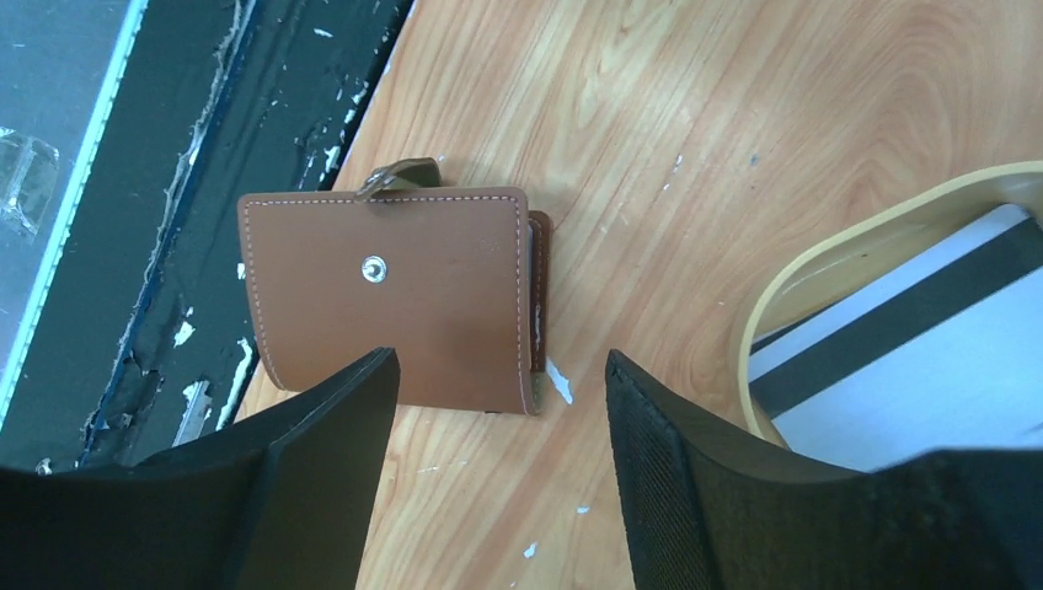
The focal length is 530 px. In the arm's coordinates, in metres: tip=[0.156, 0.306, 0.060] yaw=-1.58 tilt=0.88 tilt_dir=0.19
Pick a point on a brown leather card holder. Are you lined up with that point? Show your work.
Brown leather card holder: pixel (400, 264)
Spot straight below the gripper: (512, 352)
Offset right in the picture: about -0.037 m
Offset up in the picture: about 0.029 m
Picture right, in the arm's axes = (cos(yaw), sin(yaw)) = (cos(-1.58), sin(-1.58)) = (-0.009, -1.000)
Picture up, in the arm's axes = (-sin(yaw), cos(yaw)) = (1.000, -0.009)
Move = offset right * picture right + offset up * picture up = -0.037 * (-0.009, -1.000) + 0.029 * (1.000, -0.009) = (0.029, 0.037) m
Goal = tip + move = (0.156, 0.306) + (0.029, 0.037) = (0.185, 0.343) m
Distance to move = sqrt(0.029^2 + 0.037^2) = 0.047 m
Lined up (within 0.02 m)? 0.047 >= 0.02, so no
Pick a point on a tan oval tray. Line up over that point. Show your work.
Tan oval tray: pixel (849, 263)
Spot straight below the gripper: (512, 352)
Offset right in the picture: about 0.103 m
Offset up in the picture: about 0.029 m
Picture right, in the arm's axes = (cos(yaw), sin(yaw)) = (cos(-1.58), sin(-1.58)) = (-0.009, -1.000)
Picture up, in the arm's axes = (-sin(yaw), cos(yaw)) = (1.000, -0.009)
Move = offset right * picture right + offset up * picture up = 0.103 * (-0.009, -1.000) + 0.029 * (1.000, -0.009) = (0.028, -0.103) m
Goal = tip + move = (0.156, 0.306) + (0.028, -0.103) = (0.184, 0.203) m
Distance to move = sqrt(0.028^2 + (-0.103)^2) = 0.107 m
Lined up already (within 0.02 m)? 0.107 >= 0.02, so no
